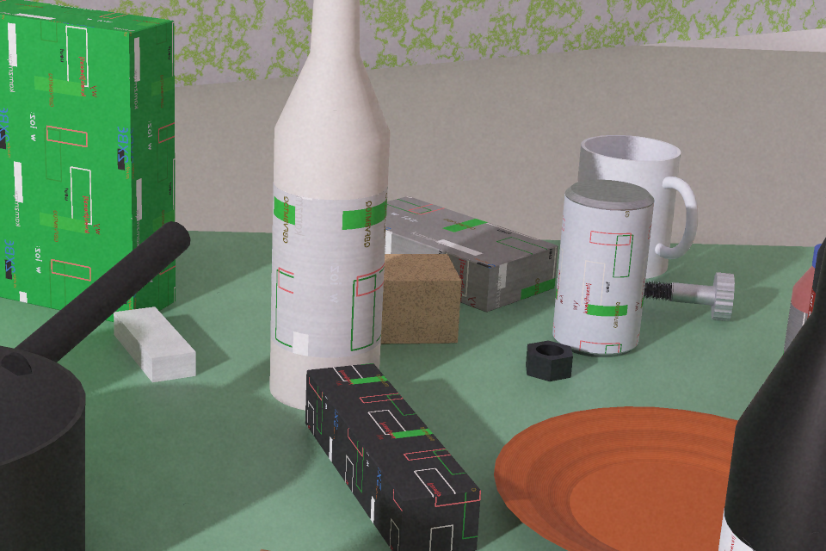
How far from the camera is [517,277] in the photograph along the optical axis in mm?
1208

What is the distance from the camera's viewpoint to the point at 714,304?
118.8cm

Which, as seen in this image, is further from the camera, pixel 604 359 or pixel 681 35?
pixel 681 35

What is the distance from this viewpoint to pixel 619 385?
1.069 m

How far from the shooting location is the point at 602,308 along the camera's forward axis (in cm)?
109.8

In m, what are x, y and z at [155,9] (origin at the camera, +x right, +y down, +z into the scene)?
(-0.758, -0.783, 4.361)

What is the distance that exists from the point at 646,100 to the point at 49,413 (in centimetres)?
395.4

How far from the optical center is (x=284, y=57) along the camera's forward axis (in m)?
4.654

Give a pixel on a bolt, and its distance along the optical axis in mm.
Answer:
[699,294], 1192 mm

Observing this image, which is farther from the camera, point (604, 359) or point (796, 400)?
point (604, 359)

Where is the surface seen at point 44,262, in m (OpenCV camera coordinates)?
(-0.283, -0.010, 1.141)

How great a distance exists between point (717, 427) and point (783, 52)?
4.755 m

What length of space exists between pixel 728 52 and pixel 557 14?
69.2cm

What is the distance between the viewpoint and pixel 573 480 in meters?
0.916

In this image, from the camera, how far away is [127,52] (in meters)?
1.054

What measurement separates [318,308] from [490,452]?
14.6 cm

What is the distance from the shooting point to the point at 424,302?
3.645ft
